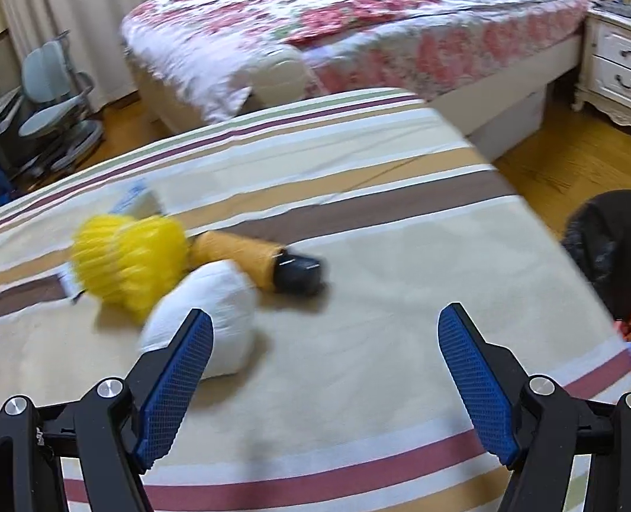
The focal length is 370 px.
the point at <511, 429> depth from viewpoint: 6.4 centimetres
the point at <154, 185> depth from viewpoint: 27.6 centimetres
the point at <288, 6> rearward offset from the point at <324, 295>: 52.4 centimetres
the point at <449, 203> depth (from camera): 20.8 centimetres
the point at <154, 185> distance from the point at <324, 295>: 18.5 centimetres
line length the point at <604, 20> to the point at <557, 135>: 62.5 centimetres
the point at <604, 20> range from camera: 94.5 centimetres
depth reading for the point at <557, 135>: 125.2 centimetres
